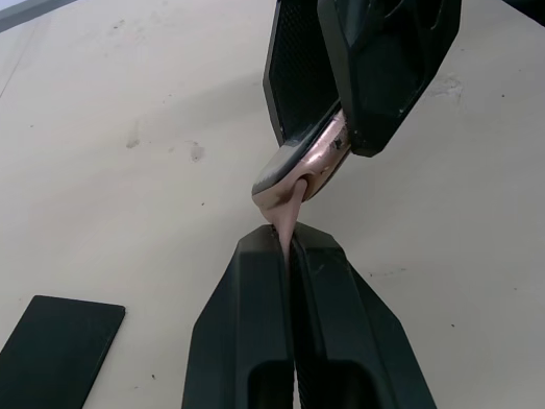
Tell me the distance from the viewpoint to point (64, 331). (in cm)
17.9
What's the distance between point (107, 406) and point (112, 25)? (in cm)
41.5
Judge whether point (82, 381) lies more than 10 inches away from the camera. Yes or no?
no
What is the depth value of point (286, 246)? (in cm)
8.6
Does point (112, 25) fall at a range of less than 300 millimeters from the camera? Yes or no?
no
